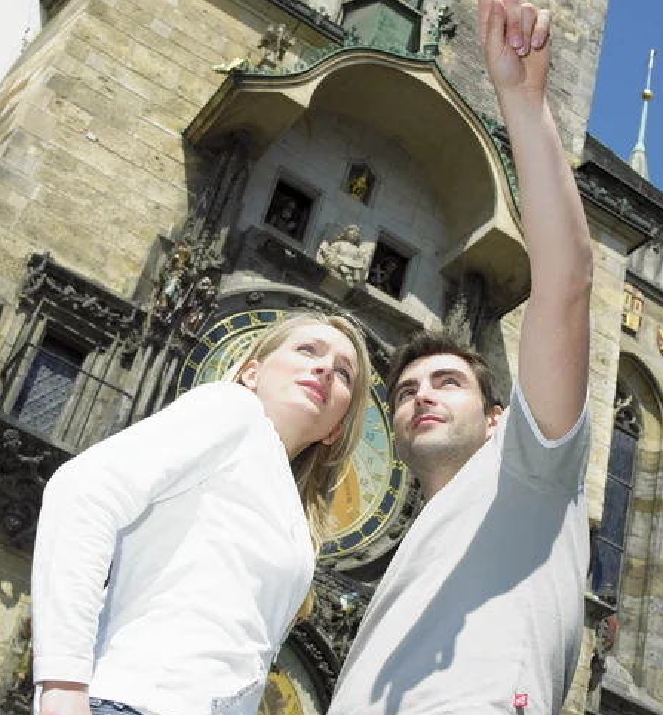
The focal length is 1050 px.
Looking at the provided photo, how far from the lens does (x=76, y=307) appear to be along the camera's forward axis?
27.2ft

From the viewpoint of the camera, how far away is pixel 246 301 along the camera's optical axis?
366 inches

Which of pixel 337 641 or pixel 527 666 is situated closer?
pixel 527 666

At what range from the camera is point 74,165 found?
351 inches

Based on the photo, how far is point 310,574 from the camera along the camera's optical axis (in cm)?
230

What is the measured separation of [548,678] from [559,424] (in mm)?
492

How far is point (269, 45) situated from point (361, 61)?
94cm

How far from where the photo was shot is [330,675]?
8.20m

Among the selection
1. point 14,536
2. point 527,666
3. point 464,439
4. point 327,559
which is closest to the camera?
point 527,666

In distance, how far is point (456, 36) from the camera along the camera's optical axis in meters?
13.2

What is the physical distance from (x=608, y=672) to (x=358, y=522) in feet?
16.8

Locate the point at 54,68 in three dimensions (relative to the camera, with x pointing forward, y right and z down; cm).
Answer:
(935, -246, -256)

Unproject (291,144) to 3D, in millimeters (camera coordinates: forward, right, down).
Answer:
(10435, -396, -2107)

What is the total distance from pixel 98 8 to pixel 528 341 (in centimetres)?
878

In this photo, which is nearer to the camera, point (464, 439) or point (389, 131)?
point (464, 439)

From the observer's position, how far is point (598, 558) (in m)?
13.3

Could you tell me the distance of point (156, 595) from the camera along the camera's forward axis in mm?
2026

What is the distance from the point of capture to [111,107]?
940 centimetres

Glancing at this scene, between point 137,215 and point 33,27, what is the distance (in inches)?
140

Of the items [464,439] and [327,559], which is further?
[327,559]

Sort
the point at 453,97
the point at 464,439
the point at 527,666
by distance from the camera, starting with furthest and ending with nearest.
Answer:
the point at 453,97, the point at 464,439, the point at 527,666

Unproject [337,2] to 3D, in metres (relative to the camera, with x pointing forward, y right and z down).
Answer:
(12.28, 0.07, -4.14)

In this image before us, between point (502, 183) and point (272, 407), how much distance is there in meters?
8.14
